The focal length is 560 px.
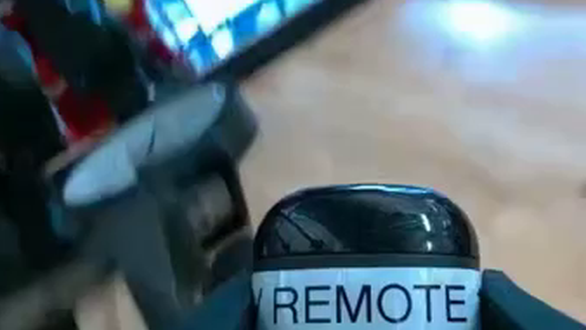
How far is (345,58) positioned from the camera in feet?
2.000

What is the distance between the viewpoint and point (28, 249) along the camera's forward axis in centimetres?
20.0

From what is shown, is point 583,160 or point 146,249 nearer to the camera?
point 146,249

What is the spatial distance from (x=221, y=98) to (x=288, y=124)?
1.014ft

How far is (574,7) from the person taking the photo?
1.438 feet

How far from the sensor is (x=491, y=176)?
0.308 metres

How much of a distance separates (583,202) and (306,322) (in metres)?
0.217

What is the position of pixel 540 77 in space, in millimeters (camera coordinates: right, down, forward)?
(165, -58, 374)

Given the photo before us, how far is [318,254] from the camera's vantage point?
0.087 meters

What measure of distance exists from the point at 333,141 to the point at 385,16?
0.939ft

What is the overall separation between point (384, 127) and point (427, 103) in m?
0.037

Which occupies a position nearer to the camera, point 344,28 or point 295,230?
point 295,230

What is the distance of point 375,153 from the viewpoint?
397 mm

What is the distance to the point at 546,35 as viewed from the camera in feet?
1.382

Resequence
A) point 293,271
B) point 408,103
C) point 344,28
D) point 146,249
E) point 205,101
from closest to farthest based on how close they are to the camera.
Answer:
point 293,271 → point 146,249 → point 205,101 → point 408,103 → point 344,28

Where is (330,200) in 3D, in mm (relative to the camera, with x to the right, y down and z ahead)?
(6, 6, 93)

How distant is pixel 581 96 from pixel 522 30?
0.444ft

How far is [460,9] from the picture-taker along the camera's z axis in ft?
1.855

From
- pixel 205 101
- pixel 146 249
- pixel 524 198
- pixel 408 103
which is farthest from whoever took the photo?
pixel 408 103

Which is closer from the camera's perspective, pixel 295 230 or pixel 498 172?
pixel 295 230

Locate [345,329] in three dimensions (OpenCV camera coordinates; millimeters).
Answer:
(8, 24, 81)

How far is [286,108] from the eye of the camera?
56.8cm

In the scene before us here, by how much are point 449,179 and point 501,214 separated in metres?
0.053
